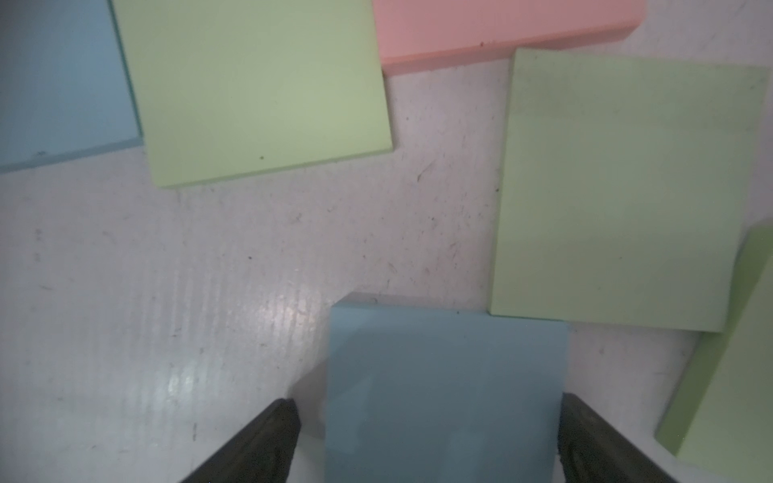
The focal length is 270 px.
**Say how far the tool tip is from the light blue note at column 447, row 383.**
Approx. 0.7 in

